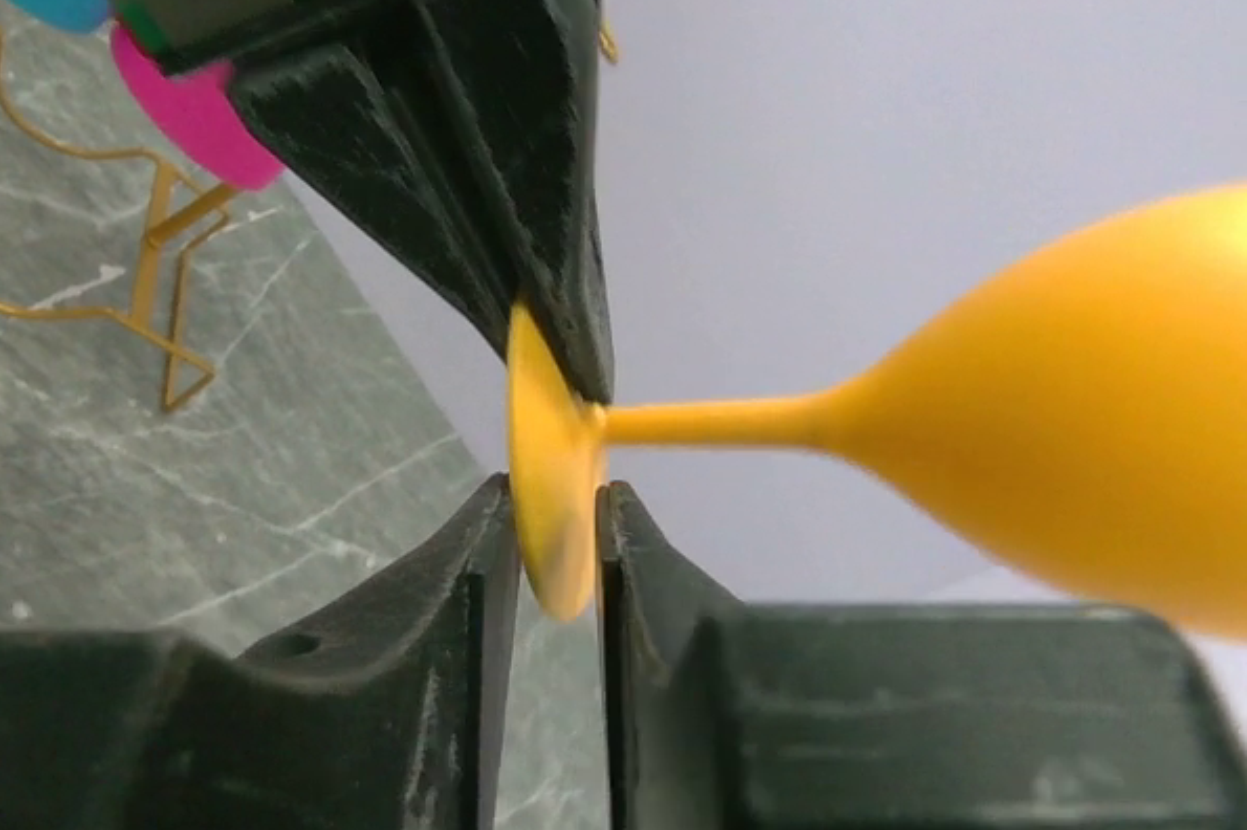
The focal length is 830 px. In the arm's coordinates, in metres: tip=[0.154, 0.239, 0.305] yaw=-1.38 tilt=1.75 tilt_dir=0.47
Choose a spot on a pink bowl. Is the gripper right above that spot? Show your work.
Pink bowl: at (191, 110)
Spot straight below the gripper: (575, 485)
Error right in the image ≈ -0.100 m
Error up in the image ≈ 0.203 m
Image right, in the arm's axes = (cos(yaw), sin(yaw)) = (cos(-1.38), sin(-1.38)) = (0.190, -0.982)
Image up, in the arm's axes = (-sin(yaw), cos(yaw)) = (0.982, 0.190)
Move = error right × image right + error up × image up = -0.100 × (0.190, -0.982) + 0.203 × (0.982, 0.190) = (0.180, 0.137) m
Target = tip + move = (0.154, 0.239) + (0.180, 0.137) = (0.334, 0.376) m
Length of the move = √(0.180² + 0.137²) = 0.226 m
Lined up (within 0.02 m)? 0.226 ≥ 0.02, so no
